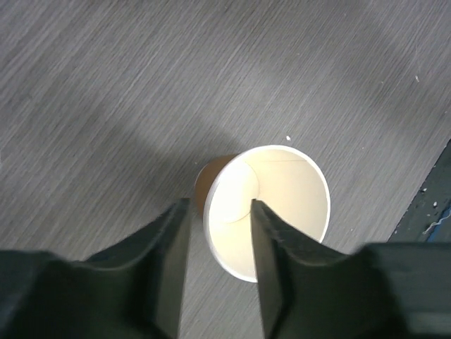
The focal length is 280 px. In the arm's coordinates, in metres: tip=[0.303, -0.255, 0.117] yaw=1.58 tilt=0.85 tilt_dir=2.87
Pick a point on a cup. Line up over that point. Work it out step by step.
Cup: at (276, 174)
Going straight down, the gripper lands at: (186, 183)
Gap right in the image ≈ 0.064 m
Gap up in the image ≈ 0.010 m
Image right, in the arm's axes = (cos(yaw), sin(yaw)) = (cos(1.58), sin(1.58)) = (-0.009, 1.000)
Image up, in the arm's axes = (-sin(yaw), cos(yaw)) = (-1.000, -0.009)
Move = gap right × image right + gap up × image up = 0.064 × (-0.009, 1.000) + 0.010 × (-1.000, -0.009) = (-0.011, 0.064) m
Target = tip + move = (0.303, -0.255) + (-0.011, 0.064) = (0.292, -0.191) m
Length of the move = √((-0.011)² + 0.064²) = 0.065 m
Lined up already (within 0.02 m)? 0.065 ≥ 0.02, so no
